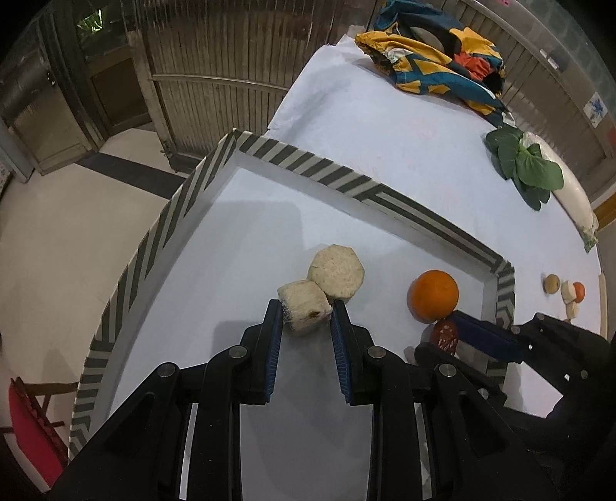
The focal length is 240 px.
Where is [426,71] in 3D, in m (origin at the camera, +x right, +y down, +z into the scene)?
(0.167, -0.247, 0.223)

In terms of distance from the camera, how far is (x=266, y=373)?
0.073 metres

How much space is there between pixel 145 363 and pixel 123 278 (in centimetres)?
5.5

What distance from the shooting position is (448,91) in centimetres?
25.0

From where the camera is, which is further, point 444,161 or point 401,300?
point 444,161

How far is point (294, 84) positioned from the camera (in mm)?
252

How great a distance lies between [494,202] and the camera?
19.8 cm

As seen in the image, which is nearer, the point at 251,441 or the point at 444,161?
the point at 251,441

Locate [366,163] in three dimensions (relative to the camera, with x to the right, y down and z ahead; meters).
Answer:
(0.051, -0.073, 0.183)

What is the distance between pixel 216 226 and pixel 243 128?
73.5cm

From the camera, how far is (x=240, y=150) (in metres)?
0.146

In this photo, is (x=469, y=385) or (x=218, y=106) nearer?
(x=469, y=385)

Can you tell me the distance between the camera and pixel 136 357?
4.10 inches

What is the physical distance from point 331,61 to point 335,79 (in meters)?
0.068

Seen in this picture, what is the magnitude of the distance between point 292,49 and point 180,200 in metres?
0.562

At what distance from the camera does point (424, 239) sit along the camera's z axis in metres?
0.150

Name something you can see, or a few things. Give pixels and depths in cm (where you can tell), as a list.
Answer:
- white cloth (385, 123): 21.1 cm
- crumpled fabric (435, 54)
- tray (154, 247): 10.7 cm

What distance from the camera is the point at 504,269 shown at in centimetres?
13.2
